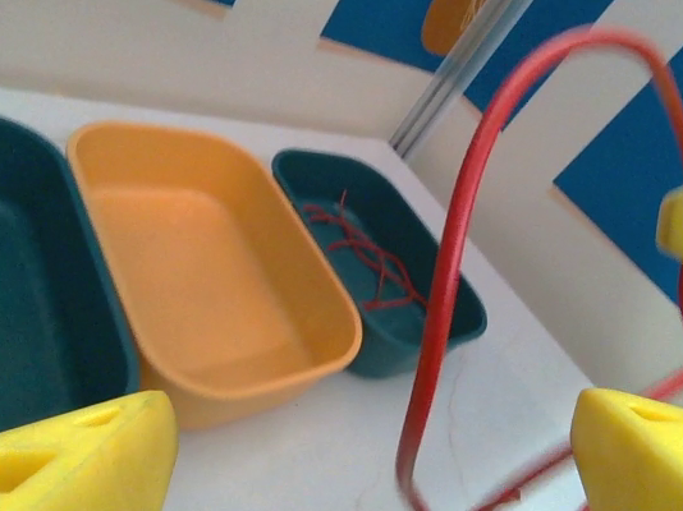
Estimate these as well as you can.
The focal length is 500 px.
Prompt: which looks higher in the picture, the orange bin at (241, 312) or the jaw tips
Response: the orange bin at (241, 312)

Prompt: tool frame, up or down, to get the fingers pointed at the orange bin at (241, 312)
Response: down

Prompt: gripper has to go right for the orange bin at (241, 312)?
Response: no

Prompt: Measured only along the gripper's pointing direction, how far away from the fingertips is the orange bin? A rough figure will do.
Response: ~0.26 metres

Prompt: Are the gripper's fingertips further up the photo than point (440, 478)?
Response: yes

